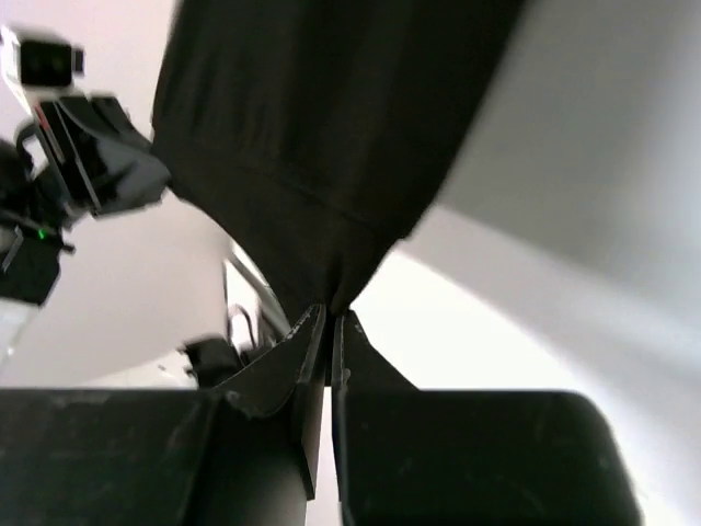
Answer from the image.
Q1. Where along the depth axis is the spot at pixel (206,312), counting from the camera, in cm? Leave out the unit.
A1. 99.4

Q2. Any idea how far the spot at pixel (206,324) is from the spot at pixel (573,229), in cm? Leave out the unit.
A2. 90.1

Q3. distance from camera to the spot at pixel (504,241), in cm? Leave out the unit.
A3. 29.6

Q4. How far is the spot at pixel (206,312) to the spot at pixel (678,44), in cm? Leave out the unit.
A4. 95.7

Q5. What's the depth to the spot at pixel (573,229), in cm? Leave out the unit.
A5. 25.3

